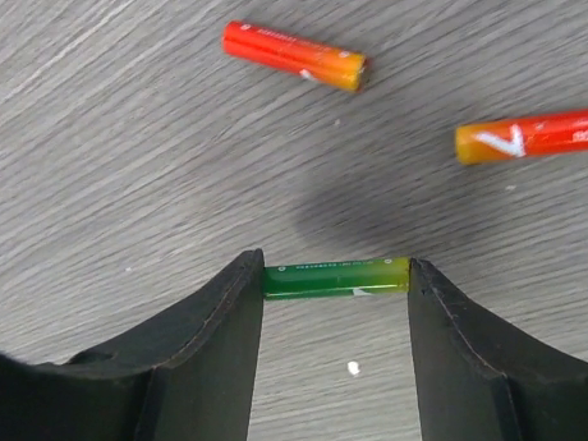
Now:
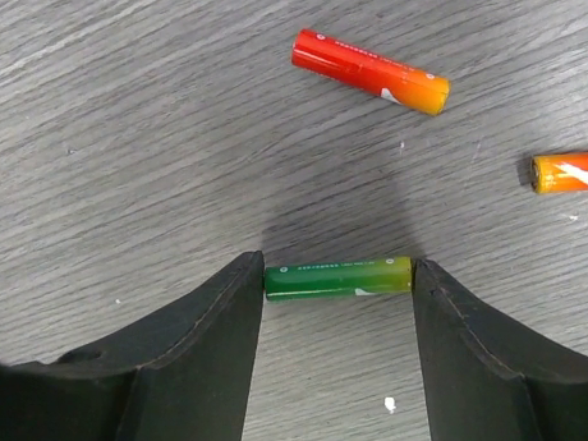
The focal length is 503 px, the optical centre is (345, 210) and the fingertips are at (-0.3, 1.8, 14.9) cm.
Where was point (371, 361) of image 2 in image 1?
[333, 327]
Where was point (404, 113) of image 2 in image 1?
[334, 91]
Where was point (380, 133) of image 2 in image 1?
[316, 112]
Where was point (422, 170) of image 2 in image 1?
[358, 145]
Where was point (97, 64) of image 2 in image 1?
[89, 68]
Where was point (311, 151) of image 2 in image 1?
[260, 132]
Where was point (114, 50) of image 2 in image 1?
[100, 55]
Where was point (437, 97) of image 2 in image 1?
[351, 75]
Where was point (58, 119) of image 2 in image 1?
[68, 117]
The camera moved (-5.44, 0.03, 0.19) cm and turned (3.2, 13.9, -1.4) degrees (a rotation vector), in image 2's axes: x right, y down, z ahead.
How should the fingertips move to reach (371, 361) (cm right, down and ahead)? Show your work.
Same point in image 1: (333, 327)
Lens distortion: small
With the camera's turn undone = (333, 327) rotated by (-3.2, -13.9, 1.4) degrees = (203, 360)
Shift in x = 203 - 371 = -168 px
Pixels from centre = 203 - 345 = -142 px
Depth = (focal length × move right - pixels from centre × move ahead) / shift = (503 × (-5.44) - (-142) × 0.19) / (-168) = (-2736.32 - (-26.98)) / (-168) = -2709.34 / (-168) = 16.1 cm
Right of the camera = (x - centre x) × depth / focal length = (371 - 345) × 16.1 / 503 = 0.8 cm
Down from the camera = (y - centre y) × depth / focal length = (361 - 210) × 16.1 / 503 = 4.8 cm
From the fingertips = (right, down, depth) - fingertips = (0.8, 4.8, 16.1) - (-0.3, 1.8, 14.9) = (1.1, 3.0, 1.2) cm
If I closed now, would that point be between the fingertips? no
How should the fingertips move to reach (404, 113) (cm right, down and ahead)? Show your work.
Same point in image 1: (334, 91)
Lens distortion: small
With the camera's turn undone = (334, 91) rotated by (-3.2, -13.9, 1.4) degrees = (212, 115)
Shift in x = 212 - 404 = -192 px
Pixels from centre = 212 - 345 = -133 px
Depth = (focal length × move right - pixels from centre × move ahead) / shift = (503 × (-5.44) - (-133) × 0.19) / (-192) = (-2736.32 - (-25.27)) / (-192) = -2711.05 / (-192) = 14.1 cm
Right of the camera = (x - centre x) × depth / focal length = (404 - 345) × 14.1 / 503 = 1.7 cm
Down from the camera = (y - centre y) × depth / focal length = (113 - 210) × 14.1 / 503 = -2.7 cm
From the fingertips = (right, down, depth) - fingertips = (1.7, -2.7, 14.1) - (-0.3, 1.8, 14.9) = (2.0, -4.5, -0.8) cm
If I closed now, would that point be between the fingertips? no
